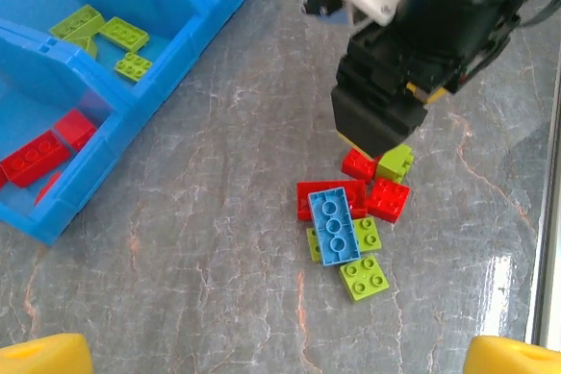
1. Which way, left or right, would the yellow-green lego located at (363, 276) travel in the picture if someone kicked it straight away from the red lego located at (33, 161)?
right
2. If the yellow-green lego located at (363, 276) rolls and bumps the red lego located at (33, 161), does the red lego located at (33, 161) get pushed right or left as the camera sees it?
left
